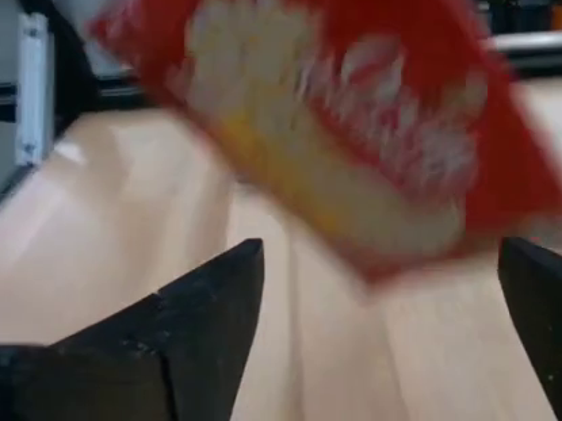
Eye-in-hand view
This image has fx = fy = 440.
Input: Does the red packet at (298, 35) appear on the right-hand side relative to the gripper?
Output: No
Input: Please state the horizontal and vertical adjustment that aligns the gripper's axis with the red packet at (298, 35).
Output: Left: 0.022 m / up: 0.050 m
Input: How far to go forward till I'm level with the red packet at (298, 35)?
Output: 0.036 m
